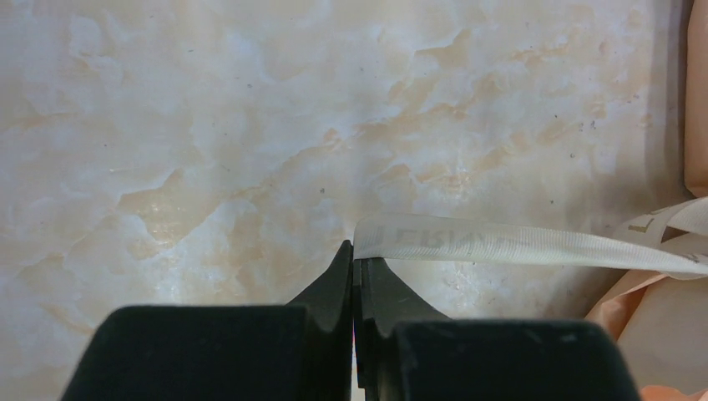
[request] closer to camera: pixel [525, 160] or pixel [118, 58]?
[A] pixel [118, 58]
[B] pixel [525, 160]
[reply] [A] pixel [118, 58]
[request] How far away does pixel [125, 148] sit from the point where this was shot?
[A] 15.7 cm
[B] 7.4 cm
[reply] [A] 15.7 cm
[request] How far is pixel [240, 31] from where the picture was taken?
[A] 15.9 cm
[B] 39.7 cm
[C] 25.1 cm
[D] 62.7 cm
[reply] [A] 15.9 cm
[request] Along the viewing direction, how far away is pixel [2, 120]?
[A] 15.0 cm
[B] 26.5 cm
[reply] [A] 15.0 cm
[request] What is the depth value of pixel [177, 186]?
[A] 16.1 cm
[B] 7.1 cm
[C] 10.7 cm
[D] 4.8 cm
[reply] [A] 16.1 cm
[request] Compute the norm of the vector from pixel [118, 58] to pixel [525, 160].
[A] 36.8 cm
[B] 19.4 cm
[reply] [B] 19.4 cm
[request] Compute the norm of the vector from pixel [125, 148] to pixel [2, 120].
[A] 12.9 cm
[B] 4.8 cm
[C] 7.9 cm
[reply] [B] 4.8 cm
